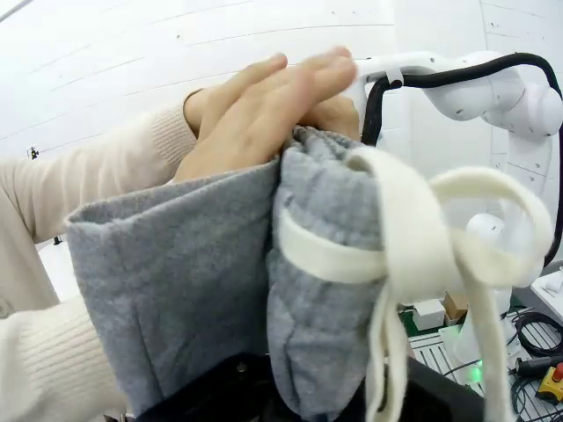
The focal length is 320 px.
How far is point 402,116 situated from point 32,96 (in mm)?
2316

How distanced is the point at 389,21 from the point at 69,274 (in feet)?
6.54

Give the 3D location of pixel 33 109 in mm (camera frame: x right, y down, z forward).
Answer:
(-1650, -707, 1591)

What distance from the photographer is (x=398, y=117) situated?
4.953ft

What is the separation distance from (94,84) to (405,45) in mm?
1775

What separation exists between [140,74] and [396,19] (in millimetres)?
1426

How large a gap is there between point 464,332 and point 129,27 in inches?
81.80

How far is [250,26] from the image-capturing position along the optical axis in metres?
1.47

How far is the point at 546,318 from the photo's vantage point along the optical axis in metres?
0.75

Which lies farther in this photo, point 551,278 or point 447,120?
point 447,120

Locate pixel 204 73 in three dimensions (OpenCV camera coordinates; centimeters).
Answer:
(-40.3, -75.4, 155.2)

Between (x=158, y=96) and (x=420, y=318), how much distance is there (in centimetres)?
183.6

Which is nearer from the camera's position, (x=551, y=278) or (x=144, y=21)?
(x=551, y=278)

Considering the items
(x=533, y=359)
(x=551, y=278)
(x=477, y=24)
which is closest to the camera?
(x=533, y=359)

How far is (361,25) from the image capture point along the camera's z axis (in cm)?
144.5

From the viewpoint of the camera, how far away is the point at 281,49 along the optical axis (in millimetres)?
1508

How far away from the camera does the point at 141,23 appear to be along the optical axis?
1453 millimetres

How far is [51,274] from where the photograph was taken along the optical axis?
1.14m

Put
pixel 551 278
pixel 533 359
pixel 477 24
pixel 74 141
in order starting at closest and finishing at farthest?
pixel 533 359, pixel 551 278, pixel 477 24, pixel 74 141

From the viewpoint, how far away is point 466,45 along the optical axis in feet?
4.52

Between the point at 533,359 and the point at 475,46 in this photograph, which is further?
the point at 475,46

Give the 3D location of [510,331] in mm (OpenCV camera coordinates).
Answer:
(625, 315, 660)

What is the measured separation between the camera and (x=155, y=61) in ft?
5.02
